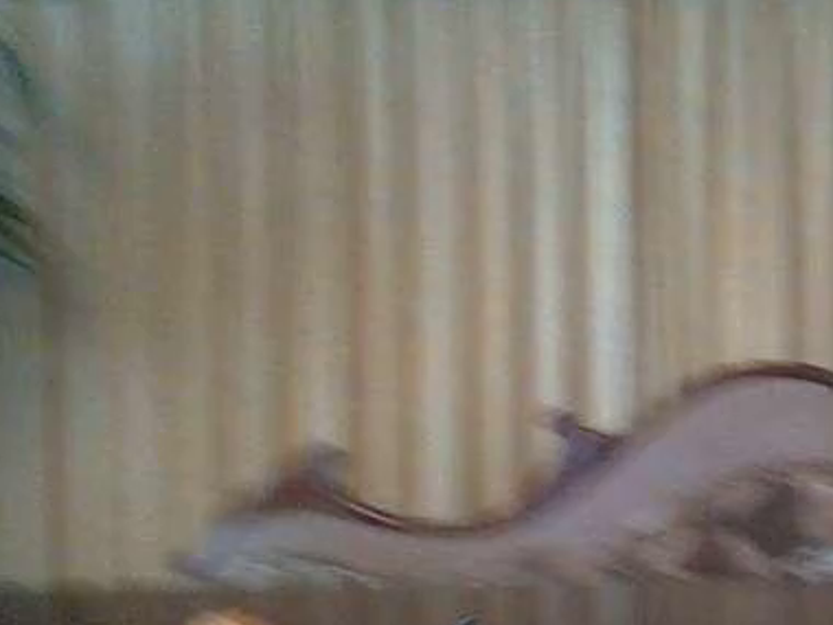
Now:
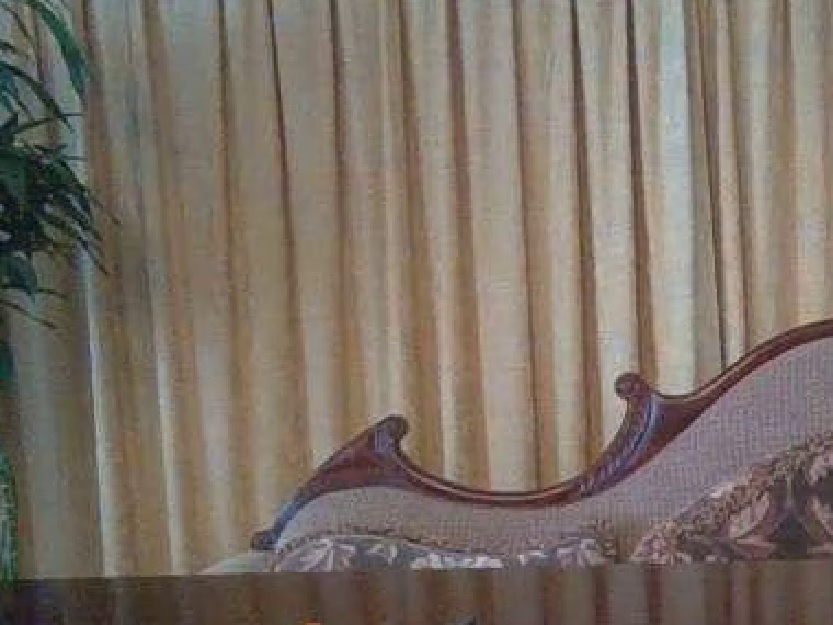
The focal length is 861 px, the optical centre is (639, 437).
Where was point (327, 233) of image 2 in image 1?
[270, 265]
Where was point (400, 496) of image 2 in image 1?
[332, 523]
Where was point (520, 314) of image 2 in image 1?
[458, 350]
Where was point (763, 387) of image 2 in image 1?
[691, 426]
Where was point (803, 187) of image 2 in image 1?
[732, 239]
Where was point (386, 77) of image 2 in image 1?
[335, 118]
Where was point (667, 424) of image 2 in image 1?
[598, 459]
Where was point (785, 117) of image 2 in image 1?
[717, 173]
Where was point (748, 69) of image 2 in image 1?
[683, 127]
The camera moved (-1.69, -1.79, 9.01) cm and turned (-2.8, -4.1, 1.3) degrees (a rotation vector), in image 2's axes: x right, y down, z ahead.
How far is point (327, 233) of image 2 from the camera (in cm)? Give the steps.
In image 1: (270, 265)
Lens distortion: small
With the camera's turn undone = (270, 265) rotated by (2.8, 4.1, -1.3) degrees = (333, 234)
Parallax in x = 333 - 327 = 6 px, too small to triangulate
Depth by eye ~ 248.0 cm
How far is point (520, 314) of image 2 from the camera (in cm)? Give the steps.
In image 1: (458, 350)
Lens distortion: small
With the camera's turn undone = (458, 350) rotated by (2.8, 4.1, -1.3) degrees = (518, 312)
Parallax in x = 518 - 520 = -2 px, too small to triangulate
Depth by eye ~ 245.6 cm
